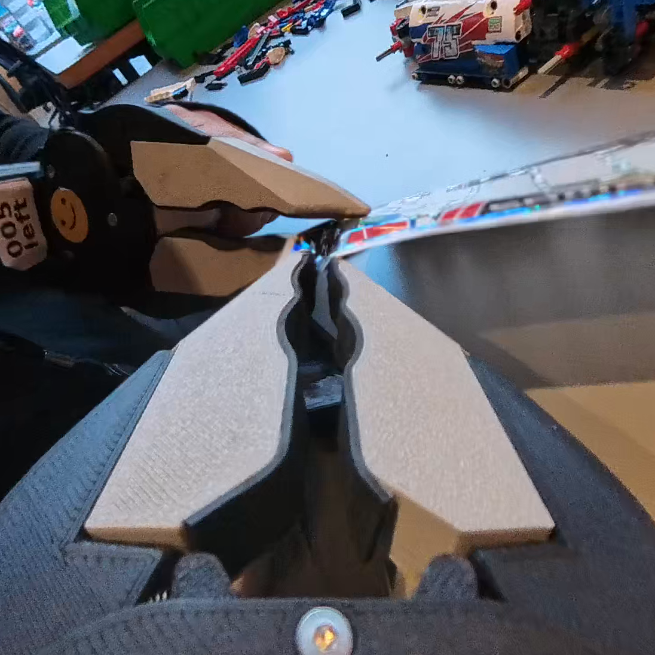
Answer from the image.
Question: How far is the surface at (486, 123) beyond the holographic sticker sheet seen at (618, 163) as seen from the camera?
Answer: approximately 16.1 centimeters

Question: Tell me how far into the scene the surface at (248, 139) sits, measured from the camera.
Answer: approximately 21.1 centimeters

Question: Can you tell if the surface at (211, 2) is more than 100 centimeters away from the camera?
Answer: no

Question: Say whether the surface at (82, 500) is located less than 4 centimeters from the camera that shot this.
Answer: no

Question: The surface at (269, 336) closer than 5 centimeters to the lens?
Answer: no

Question: Which has the larger distance to the camera, the surface at (181, 75) or the surface at (238, 398)?
Answer: the surface at (181, 75)

